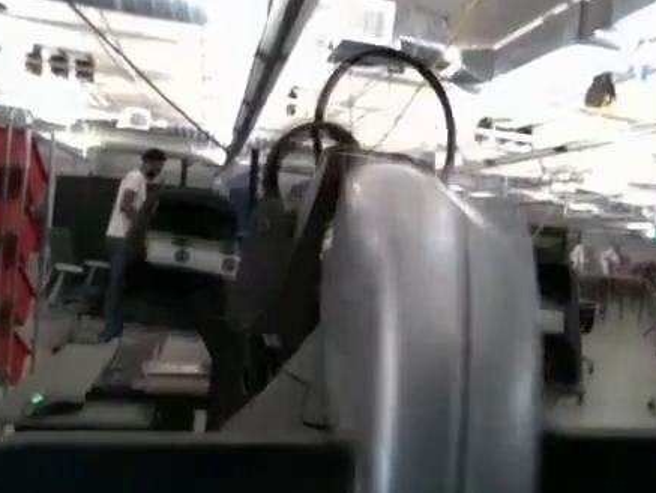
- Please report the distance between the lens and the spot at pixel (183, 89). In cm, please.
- about 466.5 cm
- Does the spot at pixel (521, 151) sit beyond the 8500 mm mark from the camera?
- no
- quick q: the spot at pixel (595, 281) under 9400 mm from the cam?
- yes
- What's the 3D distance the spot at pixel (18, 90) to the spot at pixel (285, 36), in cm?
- about 344.9 cm
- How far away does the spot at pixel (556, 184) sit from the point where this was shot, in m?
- about 4.978 m
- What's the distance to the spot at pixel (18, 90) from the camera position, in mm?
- about 4507 mm
